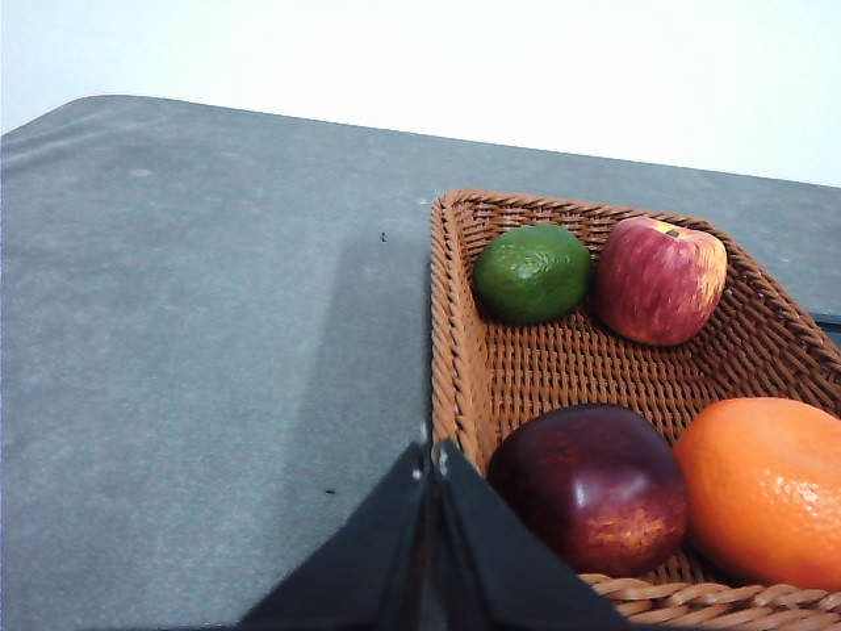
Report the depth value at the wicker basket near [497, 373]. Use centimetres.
Roughly 32.5 centimetres from the viewpoint.
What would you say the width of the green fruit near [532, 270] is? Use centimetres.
About 7.0 centimetres, judging by the image.
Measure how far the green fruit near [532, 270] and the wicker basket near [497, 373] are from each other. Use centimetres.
It comes to 6.2 centimetres.
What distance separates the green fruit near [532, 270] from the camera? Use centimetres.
Somewhere near 33.6 centimetres.
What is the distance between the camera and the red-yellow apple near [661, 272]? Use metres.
0.328 metres, roughly.
